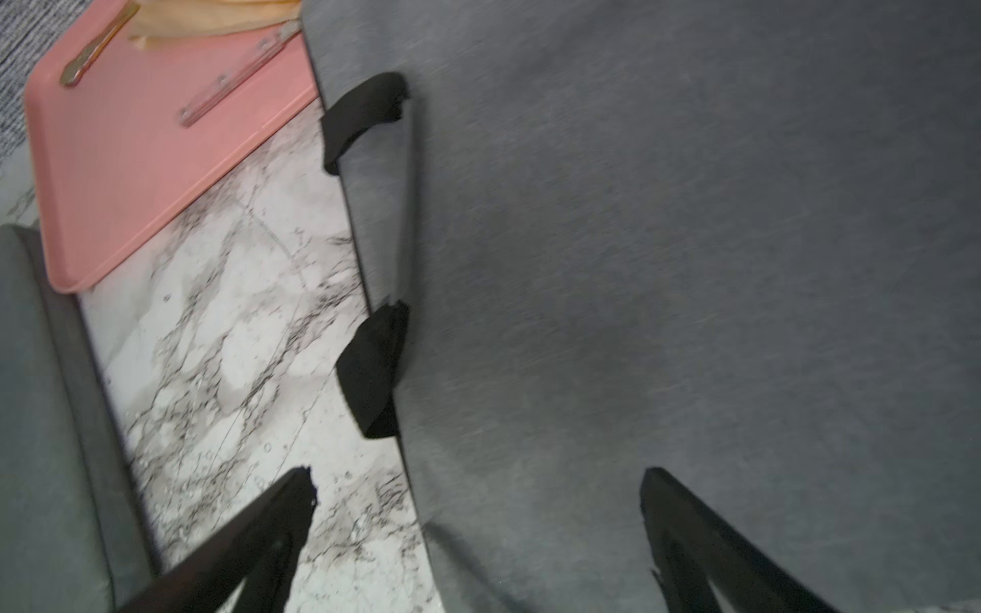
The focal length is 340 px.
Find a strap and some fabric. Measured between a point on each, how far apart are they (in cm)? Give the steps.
Strap: at (369, 105), depth ≈ 18.8 cm
Fabric: at (751, 222), depth ≈ 14.0 cm
Offset in the image plane ≈ 18.6 cm
Depth offset = 18.8 − 14.0 = 4.8 cm
Distance = √(offset in the image plane² + depth offset²) = √(18.6² + 4.8²) = 19.2 cm
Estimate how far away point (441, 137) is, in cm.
18.0
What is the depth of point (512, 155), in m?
0.169
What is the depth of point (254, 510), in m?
0.077
